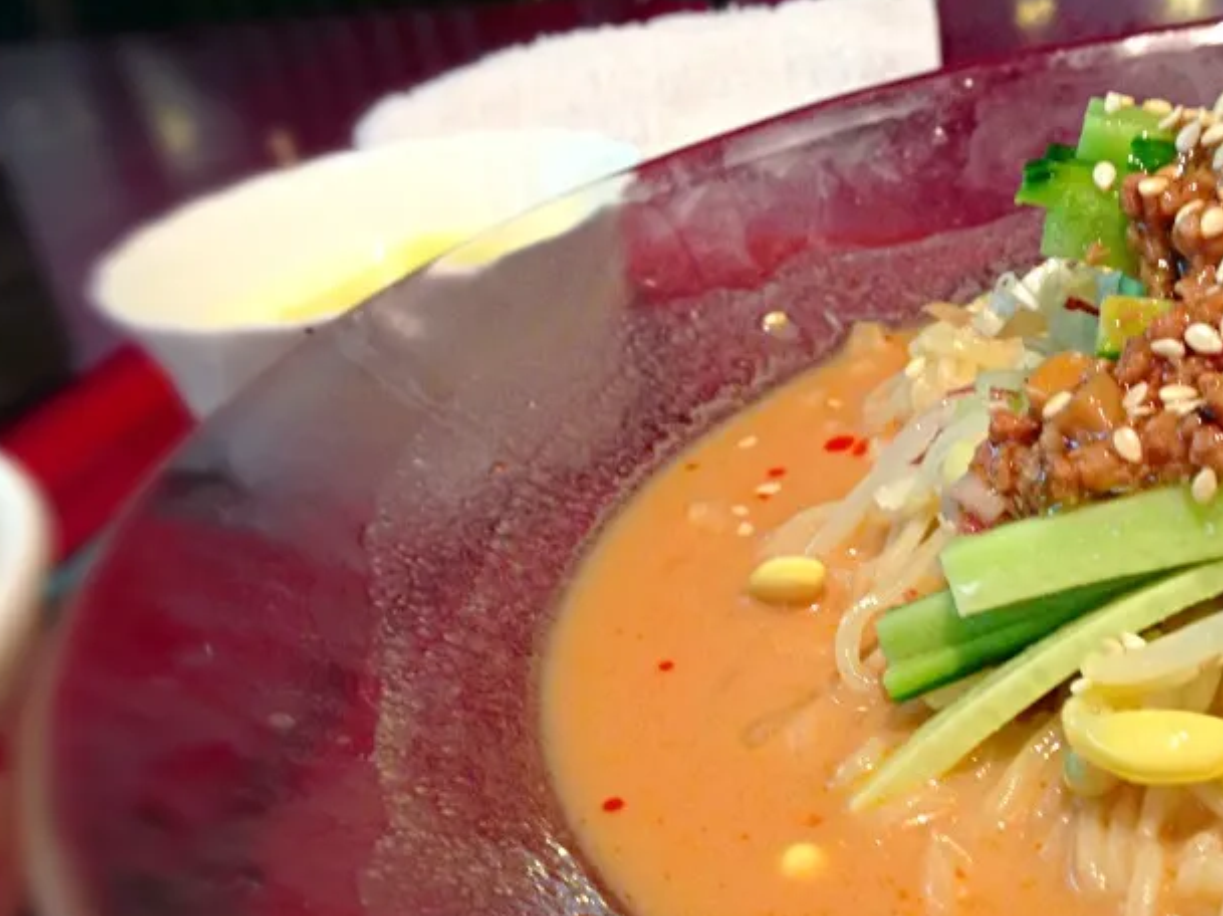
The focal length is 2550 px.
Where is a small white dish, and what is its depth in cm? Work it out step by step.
Position in the image: (332, 242)
Edges: (115, 322), (629, 145)
Apparent size = √((629 − 115)² + (322 − 145)²) = 544 px
Actual size ≈ 9.1 cm
Depth = focal length × actual size / apparent size = 2550 × 9.1 / 544 = 42.7 cm
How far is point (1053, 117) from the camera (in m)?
0.389
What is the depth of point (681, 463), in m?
0.368
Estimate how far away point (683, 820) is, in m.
0.301
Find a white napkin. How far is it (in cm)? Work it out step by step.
Position in the image: (675, 73)
Edges: (358, 125), (936, 33)
Apparent size = √((936 − 358)² + (125 − 33)²) = 585 px
Actual size ≈ 11.2 cm
Depth = focal length × actual size / apparent size = 2550 × 11.2 / 585 = 48.8 cm
